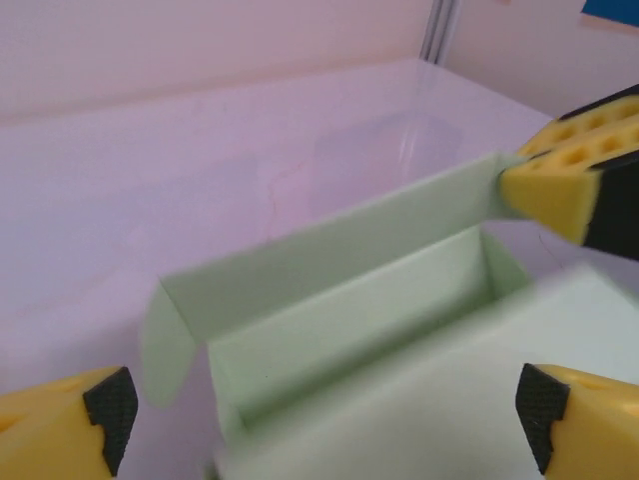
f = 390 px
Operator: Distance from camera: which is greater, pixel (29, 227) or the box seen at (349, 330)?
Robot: I'd go with pixel (29, 227).
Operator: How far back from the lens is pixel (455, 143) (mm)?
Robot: Approximately 502 mm.
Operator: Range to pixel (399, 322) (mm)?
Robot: Approximately 187 mm.
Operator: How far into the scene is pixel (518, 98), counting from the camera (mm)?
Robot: 694 mm.
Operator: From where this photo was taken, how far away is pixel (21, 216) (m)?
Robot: It's about 0.329 m away.
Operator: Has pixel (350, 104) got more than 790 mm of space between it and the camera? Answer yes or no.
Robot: no
